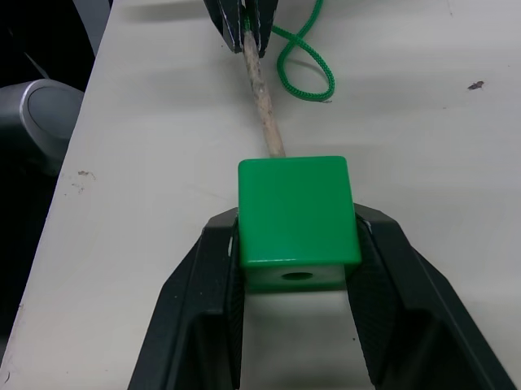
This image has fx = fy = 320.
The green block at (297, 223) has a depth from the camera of 7.6 centimeters.
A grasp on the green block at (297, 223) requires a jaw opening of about 2.8 centimeters.
